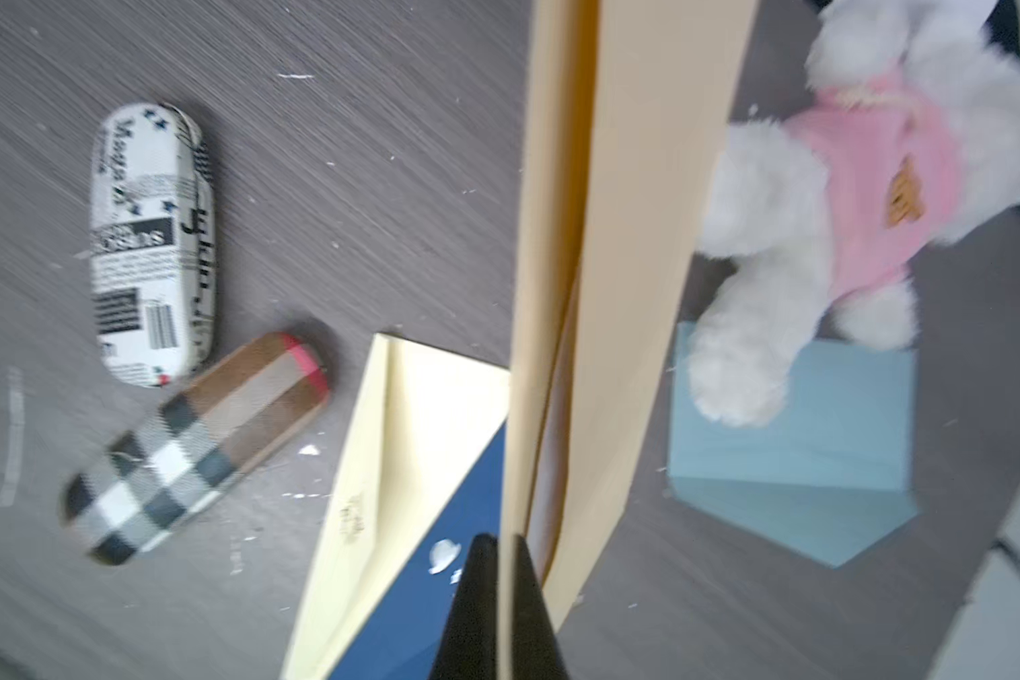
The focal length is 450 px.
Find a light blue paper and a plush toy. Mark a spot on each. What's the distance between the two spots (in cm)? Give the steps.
Light blue paper: at (807, 481), depth ≈ 35.4 cm
Plush toy: at (928, 136), depth ≈ 27.0 cm
Difference across the image ≈ 22.5 cm
Depth difference = 35.4 - 27.0 = 8.4 cm
Straight-line distance = √(difference across the image² + depth difference²) = √(22.5² + 8.4²) = 24.0 cm
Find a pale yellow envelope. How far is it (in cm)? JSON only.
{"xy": [430, 411], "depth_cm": 31.4}
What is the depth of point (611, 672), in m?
0.060
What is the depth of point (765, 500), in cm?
34.3
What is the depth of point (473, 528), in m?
0.312
